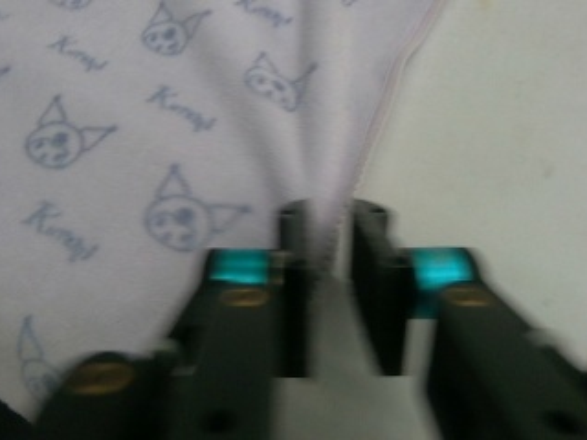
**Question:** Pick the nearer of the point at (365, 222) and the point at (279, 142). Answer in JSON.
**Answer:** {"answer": "point at (365, 222)"}

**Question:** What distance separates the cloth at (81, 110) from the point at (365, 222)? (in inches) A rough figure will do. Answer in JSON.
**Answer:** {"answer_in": 4}

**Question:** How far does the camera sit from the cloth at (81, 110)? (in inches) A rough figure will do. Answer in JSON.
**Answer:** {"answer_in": 6}

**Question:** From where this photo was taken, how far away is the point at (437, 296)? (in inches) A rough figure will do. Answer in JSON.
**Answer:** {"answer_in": 3}

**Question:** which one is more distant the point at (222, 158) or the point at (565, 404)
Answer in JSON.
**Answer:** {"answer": "point at (222, 158)"}

